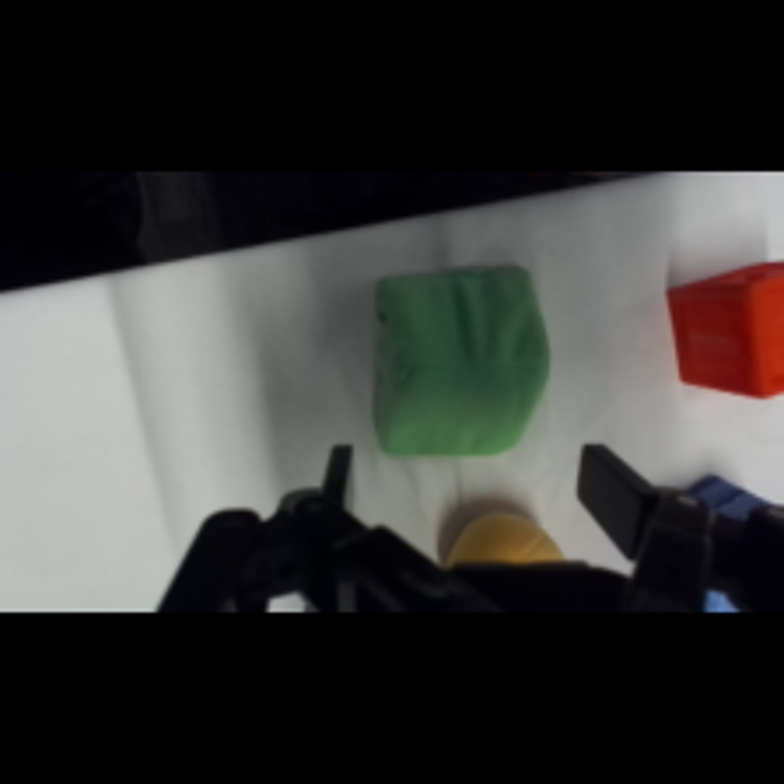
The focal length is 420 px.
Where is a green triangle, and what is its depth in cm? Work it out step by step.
Location: (460, 358)
Edges: (462, 271), (462, 453)
Span in pixels = 453 - 271 = 182 px
True span ≈ 9.1 cm
Distance = focal length × true span / span in pixels = 420 × 9.1 / 182 = 21.0 cm
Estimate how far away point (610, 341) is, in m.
0.240
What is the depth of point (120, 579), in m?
0.242
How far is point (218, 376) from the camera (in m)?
0.227
